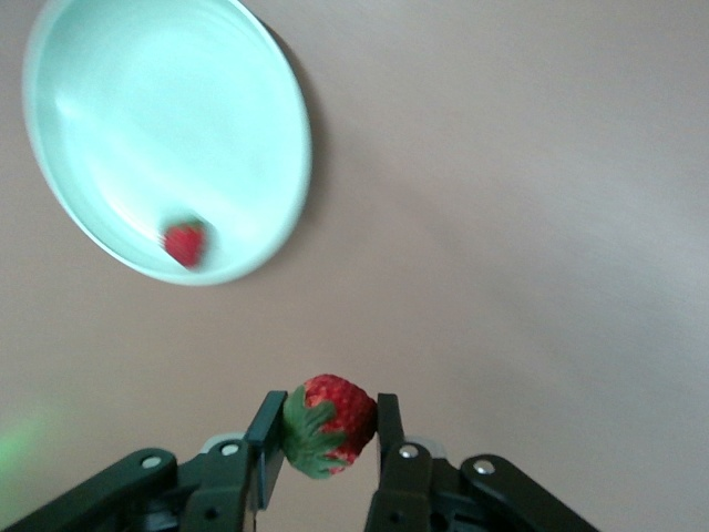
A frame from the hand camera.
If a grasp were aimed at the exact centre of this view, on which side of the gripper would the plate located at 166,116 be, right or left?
Left.
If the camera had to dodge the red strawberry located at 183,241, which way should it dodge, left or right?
Right.
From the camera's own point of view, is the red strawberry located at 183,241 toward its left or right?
Left.
